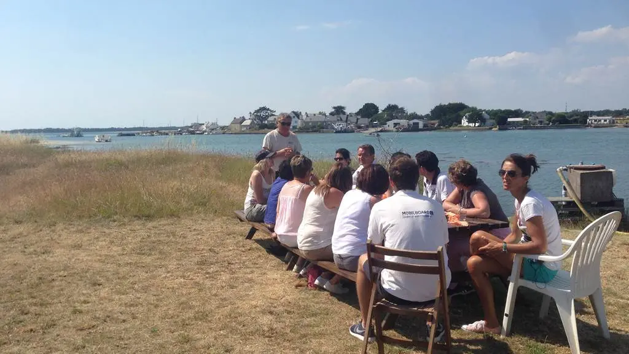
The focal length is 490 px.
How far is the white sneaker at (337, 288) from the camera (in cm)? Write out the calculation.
Edges: (323, 286), (348, 290)
Actual size parallel to the image plane: about 23.5 cm
Size in the image = sqrt((348 - 323)^2 + (290 - 286)^2) = 25 px
Distance from the camera = focal length * actual size / size in the image = 490 * 23.5 / 25 = 460.6 cm
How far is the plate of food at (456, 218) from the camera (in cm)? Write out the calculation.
Edges: (446, 217), (467, 223)
Actual size parallel to the image plane: about 19.0 cm
Size in the image = sqrt((467 - 446)^2 + (223 - 217)^2) = 22 px
Distance from the camera = focal length * actual size / size in the image = 490 * 19.0 / 22 = 423.2 cm
